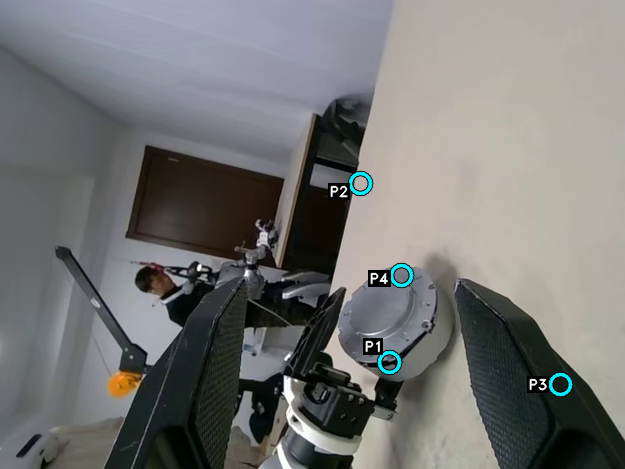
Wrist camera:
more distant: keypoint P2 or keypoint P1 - keypoint P2
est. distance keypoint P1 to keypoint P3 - 22.7 centimetres
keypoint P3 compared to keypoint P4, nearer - keypoint P3
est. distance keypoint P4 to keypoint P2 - 37.3 centimetres
